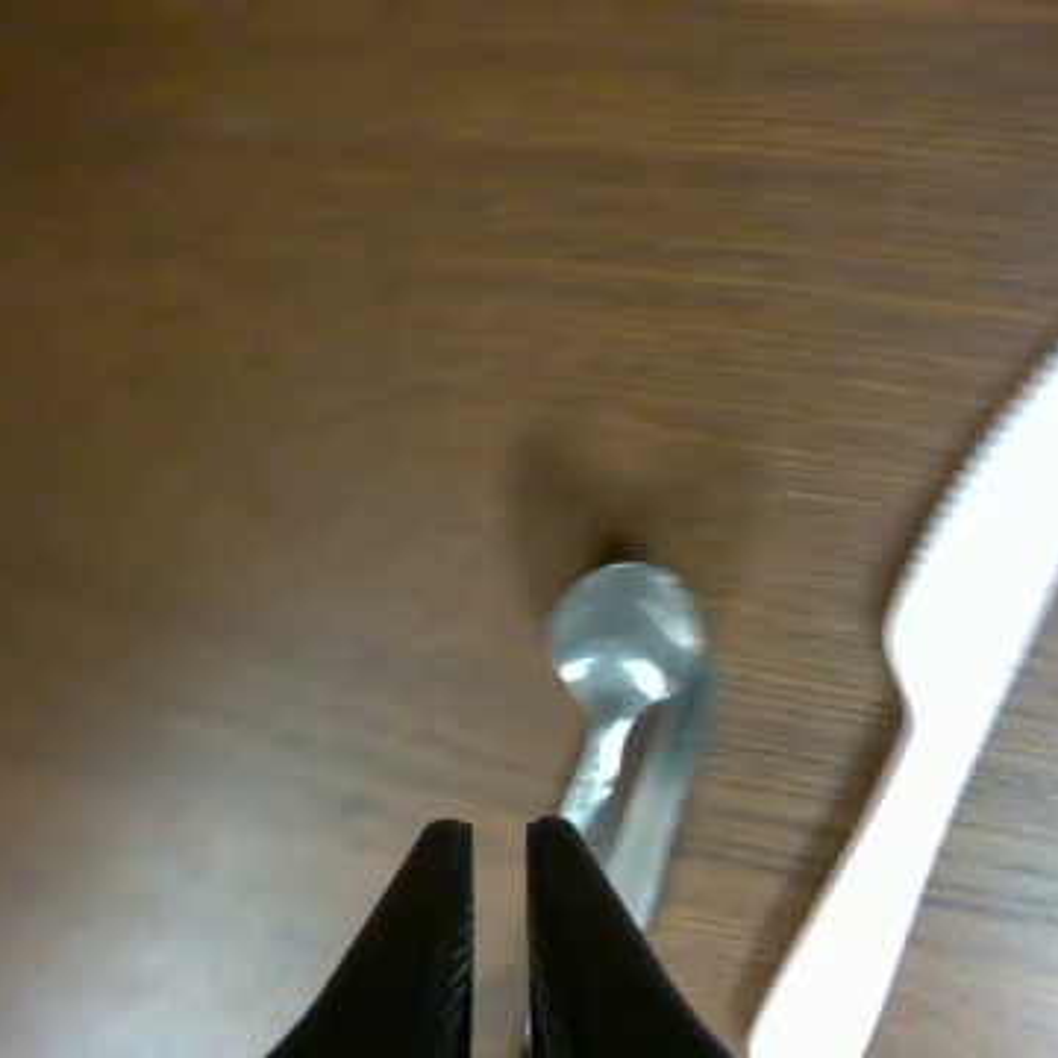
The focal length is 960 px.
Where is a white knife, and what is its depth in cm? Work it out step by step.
Location: (991, 556)
Endpoints: (885, 642), (1002, 696)
Size in pixels = √((1002 − 885)² + (696 − 642)²) = 129 px
Actual size ≈ 2.5 cm
Depth = focal length × actual size ÷ size in pixels = 960 × 2.5 ÷ 129 = 18.6 cm
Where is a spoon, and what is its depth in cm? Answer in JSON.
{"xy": [627, 642], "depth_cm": 18.6}
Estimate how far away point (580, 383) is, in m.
0.18
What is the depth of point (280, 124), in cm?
17.3
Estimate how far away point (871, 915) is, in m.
0.20
